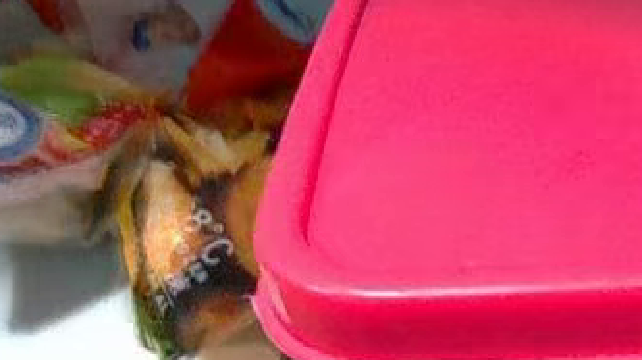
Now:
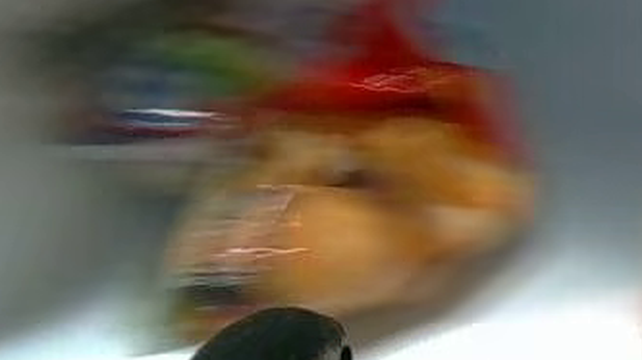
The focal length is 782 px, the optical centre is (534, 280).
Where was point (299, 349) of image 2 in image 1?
on the gripper
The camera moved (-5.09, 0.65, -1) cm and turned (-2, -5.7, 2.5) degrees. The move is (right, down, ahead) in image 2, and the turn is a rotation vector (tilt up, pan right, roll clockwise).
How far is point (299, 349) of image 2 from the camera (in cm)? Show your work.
Match in image 1: it moves with the camera, so can't triangulate
Depth ≈ 8.4 cm
